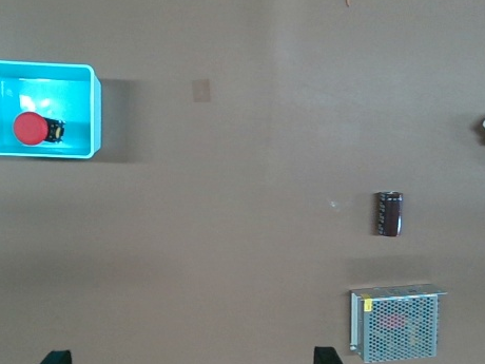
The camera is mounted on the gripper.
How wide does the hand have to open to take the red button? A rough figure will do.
approx. 4 cm
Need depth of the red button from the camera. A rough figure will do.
approx. 47 cm
